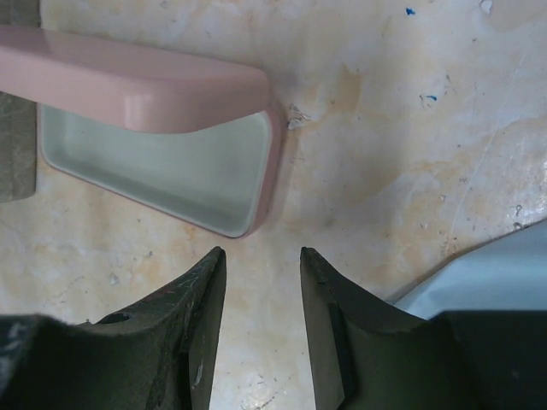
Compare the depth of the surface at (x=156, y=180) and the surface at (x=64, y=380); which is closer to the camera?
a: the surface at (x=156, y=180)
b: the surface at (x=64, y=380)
b
